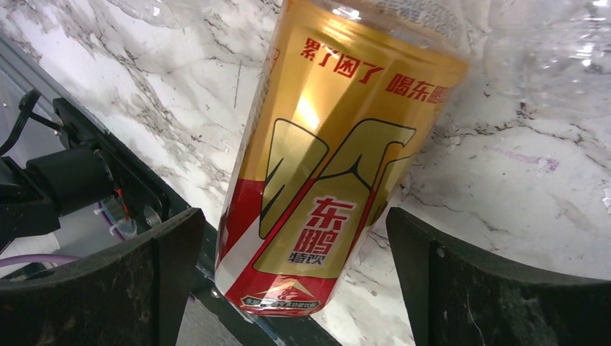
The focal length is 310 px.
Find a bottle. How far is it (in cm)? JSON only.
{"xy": [324, 166], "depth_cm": 10.0}
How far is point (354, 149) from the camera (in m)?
0.097
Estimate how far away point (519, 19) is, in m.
0.110
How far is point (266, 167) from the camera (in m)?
0.110
